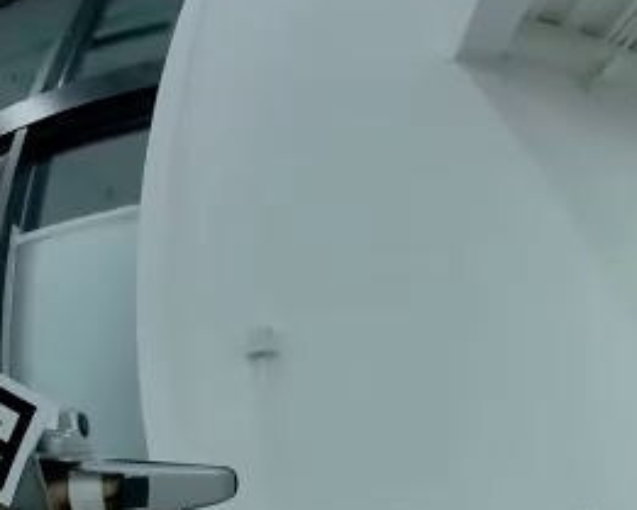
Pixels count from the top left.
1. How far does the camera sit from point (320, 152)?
The depth is 1.38 metres.
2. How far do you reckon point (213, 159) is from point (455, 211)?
Straight line: 0.85 metres.
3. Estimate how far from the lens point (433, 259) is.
Estimated at 1.19 metres.
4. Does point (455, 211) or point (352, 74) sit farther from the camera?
My answer is point (352, 74).
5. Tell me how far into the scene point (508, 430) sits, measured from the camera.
I'd estimate 0.94 metres.
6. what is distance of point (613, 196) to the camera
I'd estimate 1.30 metres.
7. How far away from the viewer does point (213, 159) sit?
The depth is 1.40 metres.
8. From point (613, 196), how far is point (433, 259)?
Close to 0.91 metres.
